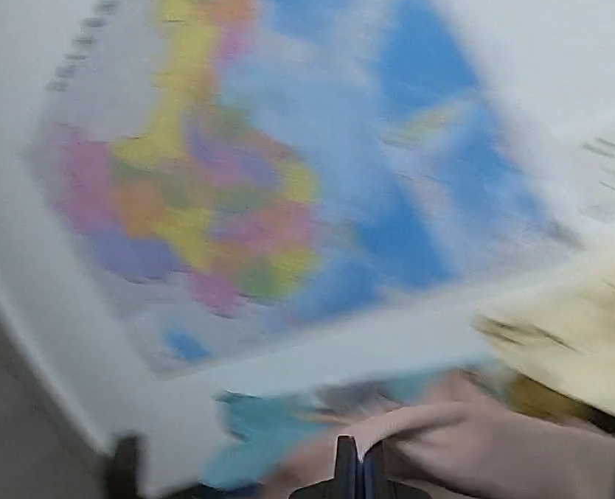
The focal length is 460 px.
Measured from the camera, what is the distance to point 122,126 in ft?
2.323

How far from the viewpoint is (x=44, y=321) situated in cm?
121.4

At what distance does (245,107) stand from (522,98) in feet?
1.123

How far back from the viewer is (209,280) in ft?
2.464

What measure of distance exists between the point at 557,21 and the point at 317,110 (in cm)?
29.0

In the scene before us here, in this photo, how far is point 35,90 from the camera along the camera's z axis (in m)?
0.801

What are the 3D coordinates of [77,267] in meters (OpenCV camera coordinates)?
(-0.536, 0.021, 0.964)

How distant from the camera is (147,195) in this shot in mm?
744

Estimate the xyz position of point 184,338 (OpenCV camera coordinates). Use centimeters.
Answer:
(-24.6, 16.9, 86.5)

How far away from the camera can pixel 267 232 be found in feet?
2.125

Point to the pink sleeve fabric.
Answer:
(492, 452)

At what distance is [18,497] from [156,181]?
1.198 meters

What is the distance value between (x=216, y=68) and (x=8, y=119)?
0.683m

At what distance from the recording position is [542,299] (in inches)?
15.54

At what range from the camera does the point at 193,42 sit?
0.576 m

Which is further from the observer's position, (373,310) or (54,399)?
(54,399)

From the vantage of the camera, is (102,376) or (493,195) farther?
(102,376)

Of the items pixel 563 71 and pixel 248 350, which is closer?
pixel 563 71
